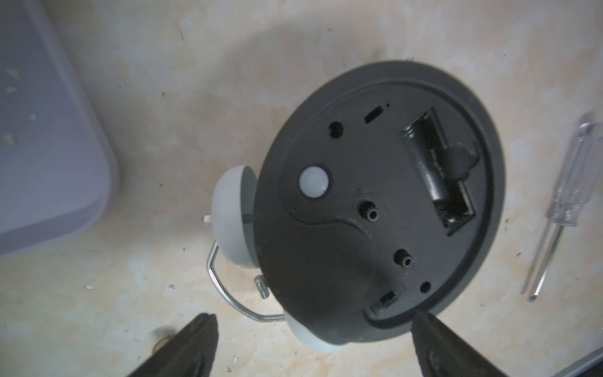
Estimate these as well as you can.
The lilac plastic tray at 57,165 is to the right of the end effector, true? Answer yes or no.
no
how far do the fingers have to go forward to get to the lilac plastic tray at 57,165
Tell me briefly.
Approx. 3.8 cm.
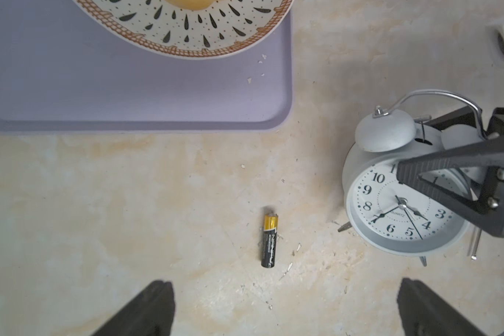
The lilac tray at 36,71 is to the right of the end effector, true? Answer yes or no.
no
how far do the fingers have to go forward to get to the lilac tray at 36,71
Tell me briefly.
Approx. 13.5 cm.
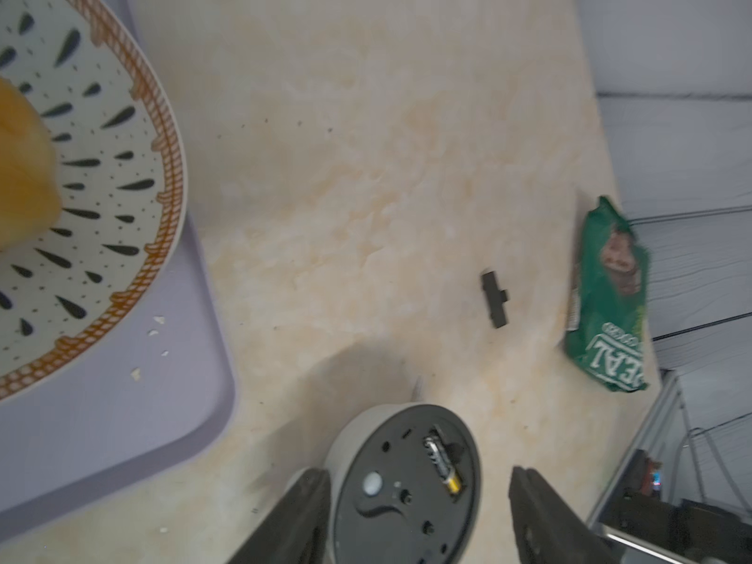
The small black gold-ended battery at 434,443 is to the right of the end effector, true? Answer yes or no.
yes
how far do the fingers have to go forward to get to the small black gold-ended battery at 434,443
Tell me briefly.
Approx. 8.9 cm.
